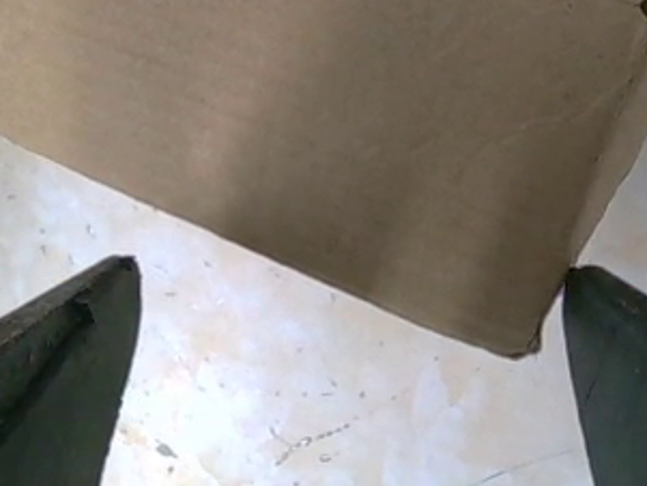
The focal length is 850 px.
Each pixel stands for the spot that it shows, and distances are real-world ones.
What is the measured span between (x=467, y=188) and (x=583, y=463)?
0.124 m

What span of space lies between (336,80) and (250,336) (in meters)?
0.135

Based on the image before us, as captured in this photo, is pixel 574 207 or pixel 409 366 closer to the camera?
pixel 574 207

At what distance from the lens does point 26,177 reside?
275mm

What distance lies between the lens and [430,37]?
13.0cm

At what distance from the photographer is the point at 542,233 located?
0.132 m

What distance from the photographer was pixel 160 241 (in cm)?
26.2

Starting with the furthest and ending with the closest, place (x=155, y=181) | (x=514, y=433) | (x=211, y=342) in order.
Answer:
1. (x=211, y=342)
2. (x=514, y=433)
3. (x=155, y=181)

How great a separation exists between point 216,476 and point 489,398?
0.102 metres

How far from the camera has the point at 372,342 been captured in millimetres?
243

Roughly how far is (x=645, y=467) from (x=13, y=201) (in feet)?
0.752

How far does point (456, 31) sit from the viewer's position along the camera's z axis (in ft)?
0.421

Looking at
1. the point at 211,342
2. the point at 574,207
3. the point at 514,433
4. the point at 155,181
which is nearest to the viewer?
the point at 574,207

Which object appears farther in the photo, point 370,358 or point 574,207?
point 370,358

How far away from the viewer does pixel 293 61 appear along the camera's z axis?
14.0 centimetres

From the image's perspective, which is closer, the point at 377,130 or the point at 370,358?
the point at 377,130

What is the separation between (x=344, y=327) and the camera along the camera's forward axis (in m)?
0.245

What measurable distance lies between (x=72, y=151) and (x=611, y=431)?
0.108m

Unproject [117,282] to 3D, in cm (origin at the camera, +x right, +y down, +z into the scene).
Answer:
(-3.3, 0.6, 13.7)

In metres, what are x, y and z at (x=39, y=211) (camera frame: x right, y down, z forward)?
(-0.092, -0.011, 0.278)

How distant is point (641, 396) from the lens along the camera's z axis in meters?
0.109

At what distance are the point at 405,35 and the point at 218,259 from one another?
136 millimetres

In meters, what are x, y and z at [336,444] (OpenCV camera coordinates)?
(0.004, 0.060, 0.261)
